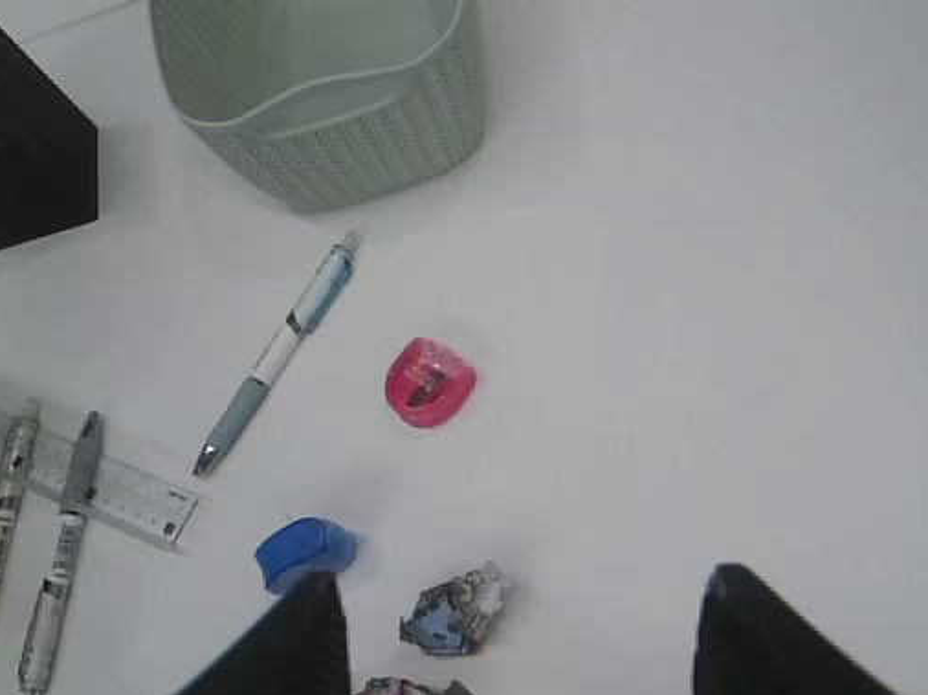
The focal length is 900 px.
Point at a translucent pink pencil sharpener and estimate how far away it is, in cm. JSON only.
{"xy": [430, 380], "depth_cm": 42.9}
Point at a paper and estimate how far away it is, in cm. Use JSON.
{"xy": [453, 615], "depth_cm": 39.0}
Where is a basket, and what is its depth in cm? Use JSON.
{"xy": [340, 101], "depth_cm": 41.1}
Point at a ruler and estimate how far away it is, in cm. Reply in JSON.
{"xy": [136, 503], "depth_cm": 45.4}
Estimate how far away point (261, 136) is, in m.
0.42
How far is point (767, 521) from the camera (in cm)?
38.7
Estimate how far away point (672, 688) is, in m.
0.37
